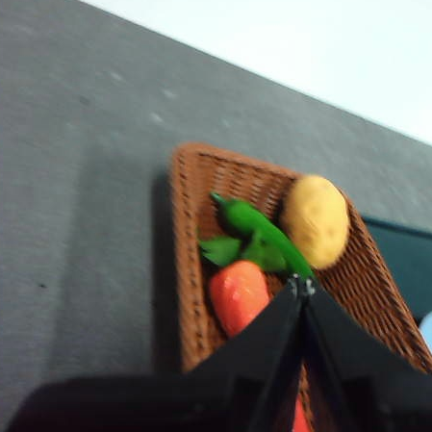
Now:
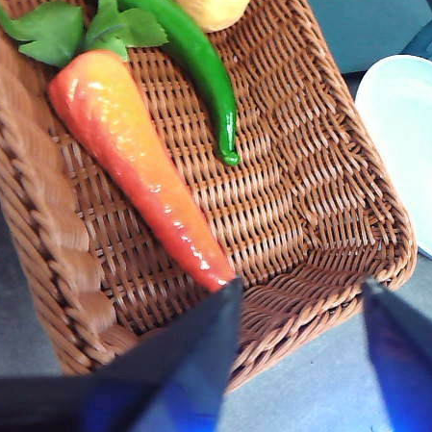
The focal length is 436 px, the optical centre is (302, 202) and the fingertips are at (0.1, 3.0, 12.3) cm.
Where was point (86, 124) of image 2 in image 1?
[229, 302]
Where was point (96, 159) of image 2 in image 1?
[227, 331]
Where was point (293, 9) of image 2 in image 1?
[372, 259]
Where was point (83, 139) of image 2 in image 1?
[223, 316]
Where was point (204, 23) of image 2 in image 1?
[311, 261]
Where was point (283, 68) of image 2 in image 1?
[361, 298]
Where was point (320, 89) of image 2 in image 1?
[390, 313]
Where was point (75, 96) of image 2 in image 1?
[228, 283]
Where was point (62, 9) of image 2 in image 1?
[228, 239]
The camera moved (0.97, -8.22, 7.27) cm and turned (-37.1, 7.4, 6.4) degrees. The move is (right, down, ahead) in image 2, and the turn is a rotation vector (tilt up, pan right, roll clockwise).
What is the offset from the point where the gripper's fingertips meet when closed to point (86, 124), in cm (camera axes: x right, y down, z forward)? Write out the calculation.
Same point in image 1: (229, 302)
Lens distortion: small
Corrected for the turn = (229, 302) rotated by (37.1, -7.4, -6.4) degrees = (157, 17)
Shift in y = 17 − 124 = -107 px
Pixels from centre = 17 − 202 = -185 px
Depth = (focal length × move down − pixels from centre × move ahead) / shift = (436 × (-8.22) − (-185) × 7.27) / (-107) = (-3583.92 − (-1344.95)) / (-107) = -2238.97 / (-107) = 20.9 cm
Right of the camera = (x − centre x) × depth / focal length = (86 − 302) × 20.9 / 436 = -10.4 cm
Down from the camera = (y − centre y) × depth / focal length = (124 − 202) × 20.9 / 436 = -3.7 cm
From the fingertips = (right, down, depth) − fingertips = (-10.4, -3.7, 20.9) − (0.1, 3.0, 12.3) = (-10.5, -6.7, 8.6) cm
Would closing now pinch that exact spot? no
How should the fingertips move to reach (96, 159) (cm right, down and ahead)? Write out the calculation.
Same point in image 1: (227, 331)
Lens distortion: small
Corrected for the turn = (227, 331) rotated by (37.1, -7.4, -6.4) degrees = (163, 49)
Shift in y = 49 − 159 = -110 px
Pixels from centre = 49 − 202 = -153 px
Depth = (focal length × move down − pixels from centre × move ahead) / shift = (436 × (-8.22) − (-153) × 7.27) / (-110) = (-3583.92 − (-1112.31)) / (-110) = -2471.61 / (-110) = 22.5 cm
Right of the camera = (x − centre x) × depth / focal length = (96 − 302) × 22.5 / 436 = -10.6 cm
Down from the camera = (y − centre y) × depth / focal length = (159 − 202) × 22.5 / 436 = -2.2 cm
From the fingertips = (right, down, depth) − fingertips = (-10.6, -2.2, 22.5) − (0.1, 3.0, 12.3) = (-10.7, -5.2, 10.2) cm
Would closing now pinch that exact spot? no
